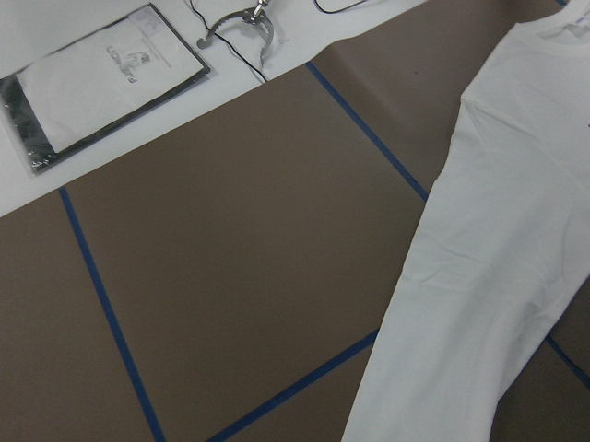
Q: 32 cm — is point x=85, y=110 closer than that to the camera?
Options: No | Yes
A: No
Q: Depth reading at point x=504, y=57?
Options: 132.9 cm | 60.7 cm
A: 60.7 cm
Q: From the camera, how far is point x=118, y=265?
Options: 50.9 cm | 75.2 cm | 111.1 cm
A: 50.9 cm
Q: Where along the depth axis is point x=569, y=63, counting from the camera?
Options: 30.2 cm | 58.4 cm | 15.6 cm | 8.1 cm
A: 58.4 cm
